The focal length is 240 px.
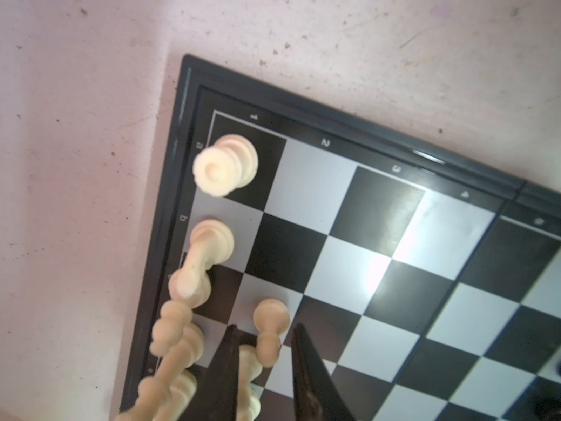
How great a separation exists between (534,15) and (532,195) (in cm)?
6.3

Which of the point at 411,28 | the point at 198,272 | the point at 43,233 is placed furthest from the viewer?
the point at 43,233

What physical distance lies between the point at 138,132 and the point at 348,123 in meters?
0.09

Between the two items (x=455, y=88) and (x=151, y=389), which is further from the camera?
(x=455, y=88)

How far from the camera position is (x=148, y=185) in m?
0.11

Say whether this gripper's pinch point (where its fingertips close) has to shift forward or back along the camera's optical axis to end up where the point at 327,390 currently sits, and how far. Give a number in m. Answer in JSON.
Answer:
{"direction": "back", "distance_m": 0.030}

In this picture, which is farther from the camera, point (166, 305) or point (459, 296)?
point (459, 296)

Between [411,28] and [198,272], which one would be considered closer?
[198,272]

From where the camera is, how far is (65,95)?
3.88 inches

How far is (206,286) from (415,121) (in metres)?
0.11

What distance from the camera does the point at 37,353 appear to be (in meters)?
0.14

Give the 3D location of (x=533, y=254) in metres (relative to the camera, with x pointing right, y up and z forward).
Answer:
(0.097, -0.016, 0.098)

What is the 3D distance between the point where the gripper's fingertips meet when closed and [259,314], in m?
0.01

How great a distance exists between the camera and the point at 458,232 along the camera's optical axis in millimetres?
95

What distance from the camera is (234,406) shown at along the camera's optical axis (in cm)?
8.1

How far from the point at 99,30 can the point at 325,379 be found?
147mm

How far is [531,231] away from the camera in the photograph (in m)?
0.10

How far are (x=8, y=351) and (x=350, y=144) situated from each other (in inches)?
9.27

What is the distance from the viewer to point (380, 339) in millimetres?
110

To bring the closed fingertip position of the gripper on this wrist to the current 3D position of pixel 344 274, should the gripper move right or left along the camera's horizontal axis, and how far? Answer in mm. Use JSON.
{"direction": "right", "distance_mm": 34}

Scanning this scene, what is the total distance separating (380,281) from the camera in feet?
0.33

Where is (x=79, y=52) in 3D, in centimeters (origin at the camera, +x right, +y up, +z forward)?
(-8.7, 6.4, 9.4)

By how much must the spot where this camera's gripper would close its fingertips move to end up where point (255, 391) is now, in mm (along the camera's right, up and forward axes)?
(-5, -36, 25)

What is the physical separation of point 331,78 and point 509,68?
6.8cm

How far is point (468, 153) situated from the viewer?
108mm

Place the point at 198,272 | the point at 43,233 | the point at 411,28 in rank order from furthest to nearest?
1. the point at 43,233
2. the point at 411,28
3. the point at 198,272

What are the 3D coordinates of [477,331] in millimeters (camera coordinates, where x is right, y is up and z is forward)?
(84, -48, 108)
